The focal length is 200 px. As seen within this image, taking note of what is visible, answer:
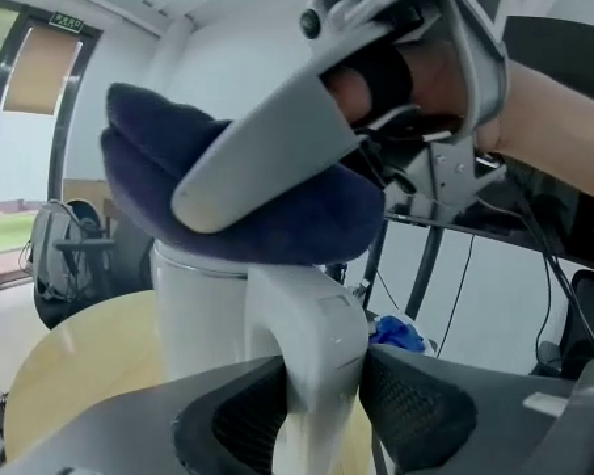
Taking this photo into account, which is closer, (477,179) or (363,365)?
(363,365)

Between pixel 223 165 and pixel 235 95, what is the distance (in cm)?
159.0

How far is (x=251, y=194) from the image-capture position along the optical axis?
0.09 m

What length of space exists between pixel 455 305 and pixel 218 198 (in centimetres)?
112.4

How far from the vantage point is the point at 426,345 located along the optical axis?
0.48m

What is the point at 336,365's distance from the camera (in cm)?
6.2

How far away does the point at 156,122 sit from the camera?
83 mm

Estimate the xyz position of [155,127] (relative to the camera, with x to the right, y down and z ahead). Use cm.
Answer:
(-7.2, -5.6, 8.3)

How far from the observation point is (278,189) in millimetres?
89

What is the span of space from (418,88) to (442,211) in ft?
1.66

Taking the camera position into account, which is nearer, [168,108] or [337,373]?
[337,373]

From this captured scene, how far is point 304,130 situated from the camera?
0.07 metres

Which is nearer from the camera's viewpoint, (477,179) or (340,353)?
(340,353)

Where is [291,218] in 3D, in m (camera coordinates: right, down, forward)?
(-0.003, -0.010, 0.103)

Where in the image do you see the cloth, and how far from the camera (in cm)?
[308, 218], 10.3 cm

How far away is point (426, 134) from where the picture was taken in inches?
3.40

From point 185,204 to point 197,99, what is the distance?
1.92 metres

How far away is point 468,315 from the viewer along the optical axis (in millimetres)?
747
